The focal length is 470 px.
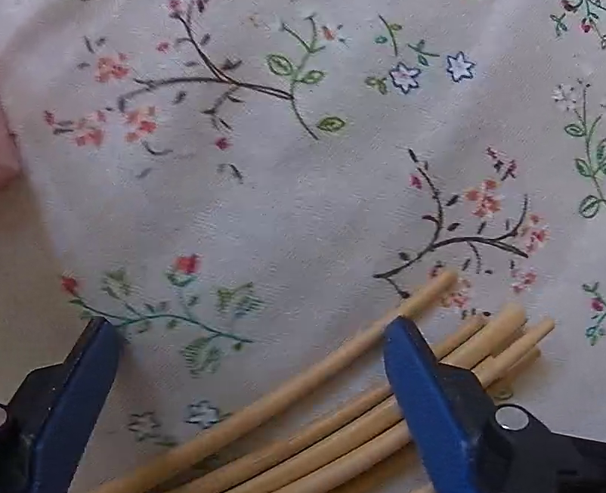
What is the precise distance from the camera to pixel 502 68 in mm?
129

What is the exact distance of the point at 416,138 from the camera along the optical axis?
126 mm

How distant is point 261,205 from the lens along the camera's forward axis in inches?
4.78

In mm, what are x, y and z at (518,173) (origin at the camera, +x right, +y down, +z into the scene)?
(66, -21, 131)

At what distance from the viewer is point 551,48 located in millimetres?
131

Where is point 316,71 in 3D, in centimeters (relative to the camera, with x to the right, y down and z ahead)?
(0.4, -4.8, 12.2)

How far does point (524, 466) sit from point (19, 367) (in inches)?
5.09

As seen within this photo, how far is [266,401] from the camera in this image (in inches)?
4.79

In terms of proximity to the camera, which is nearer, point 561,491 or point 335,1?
point 561,491

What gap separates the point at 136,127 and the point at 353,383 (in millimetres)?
92

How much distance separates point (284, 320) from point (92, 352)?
50mm

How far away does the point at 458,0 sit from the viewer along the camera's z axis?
0.416 ft

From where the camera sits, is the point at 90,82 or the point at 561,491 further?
the point at 90,82

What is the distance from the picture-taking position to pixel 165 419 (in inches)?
4.71

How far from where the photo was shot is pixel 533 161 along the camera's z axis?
0.131 metres

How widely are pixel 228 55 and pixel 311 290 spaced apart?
0.068 meters
